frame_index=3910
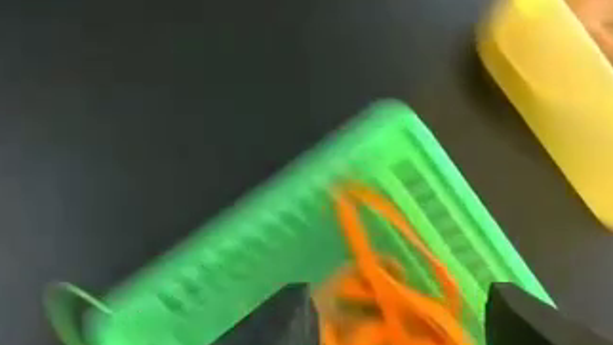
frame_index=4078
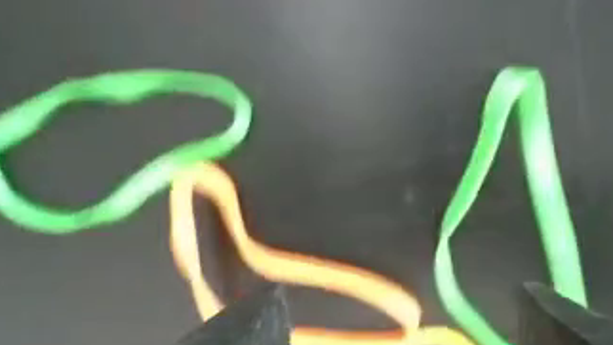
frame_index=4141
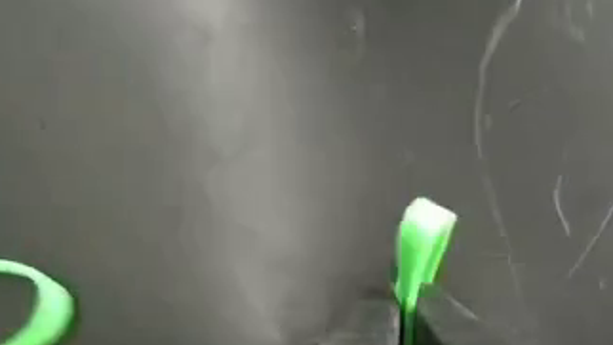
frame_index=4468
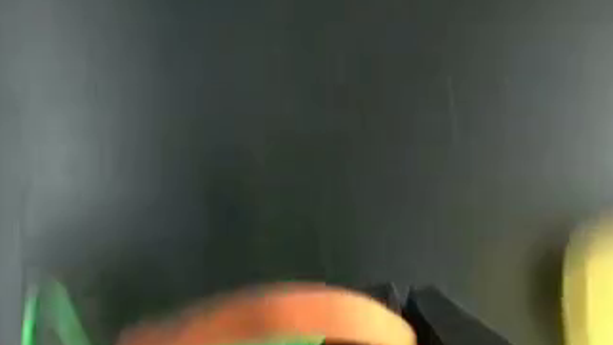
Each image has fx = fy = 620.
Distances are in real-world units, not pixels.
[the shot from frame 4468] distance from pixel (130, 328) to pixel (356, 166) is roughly 0.09 meters
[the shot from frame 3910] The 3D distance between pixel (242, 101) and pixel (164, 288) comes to 0.09 meters.
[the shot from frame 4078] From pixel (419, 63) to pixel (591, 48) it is 0.04 meters.
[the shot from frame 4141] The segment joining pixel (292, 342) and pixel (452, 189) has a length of 0.04 meters.
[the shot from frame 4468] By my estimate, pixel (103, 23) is 0.21 meters from the camera.
